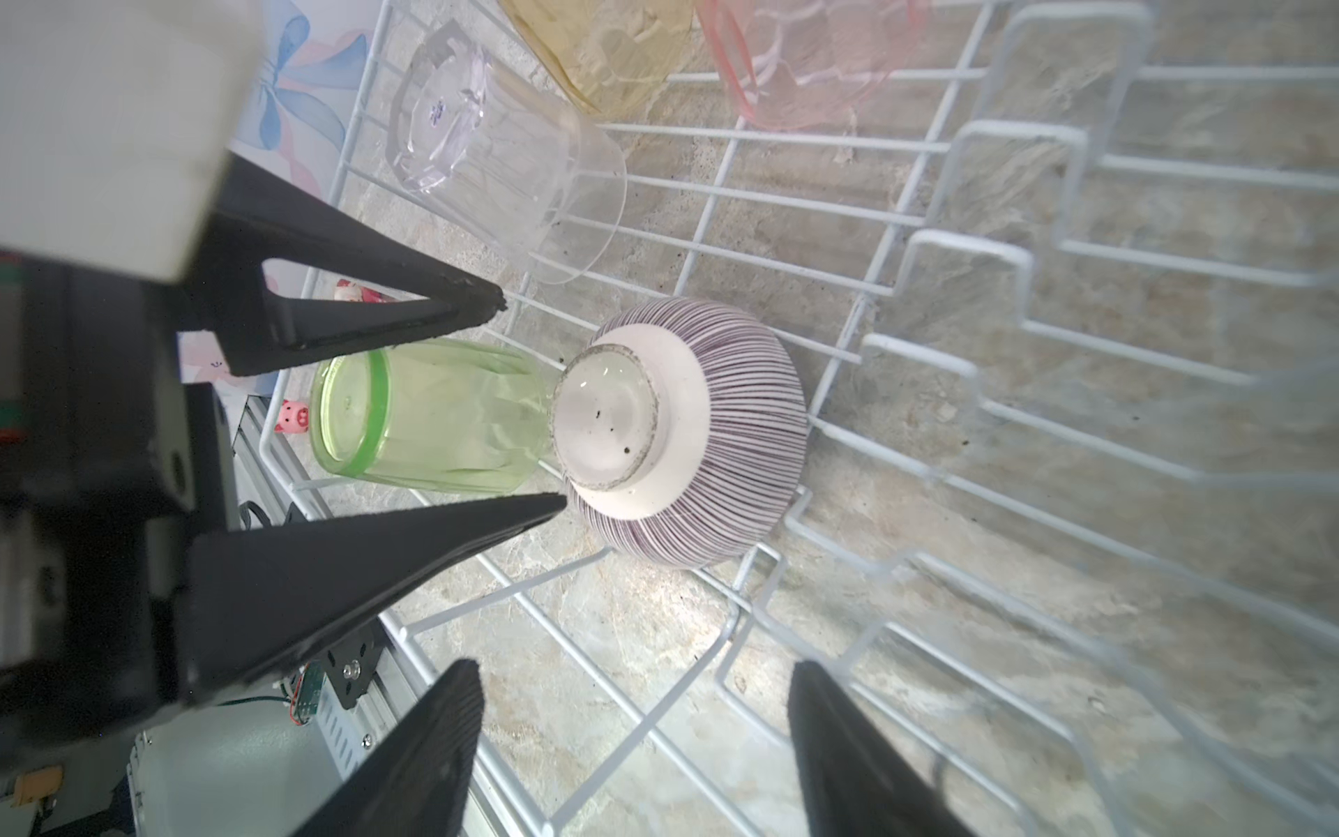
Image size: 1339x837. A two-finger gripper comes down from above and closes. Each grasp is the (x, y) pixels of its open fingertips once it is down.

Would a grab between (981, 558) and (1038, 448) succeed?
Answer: Yes

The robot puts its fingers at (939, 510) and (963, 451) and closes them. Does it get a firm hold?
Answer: Yes

